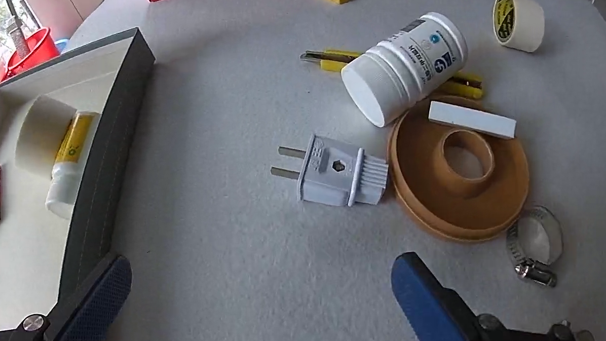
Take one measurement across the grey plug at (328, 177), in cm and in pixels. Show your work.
True span ≈ 3.1 cm
Edge pixels: (321, 203), (338, 141)
Apparent span = √((338 − 321)² + (203 − 141)²) = 64 px
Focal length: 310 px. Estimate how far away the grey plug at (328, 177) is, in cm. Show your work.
Depth = focal length × true span ÷ apparent span = 310 × 3.1 ÷ 64 = 15.0 cm
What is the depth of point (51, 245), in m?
0.163
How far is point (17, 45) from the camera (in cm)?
105.8
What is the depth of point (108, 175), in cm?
16.9
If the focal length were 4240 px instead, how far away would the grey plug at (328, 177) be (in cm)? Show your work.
Depth = focal length × true span ÷ apparent span = 4240 × 3.1 ÷ 64 = 205.4 cm
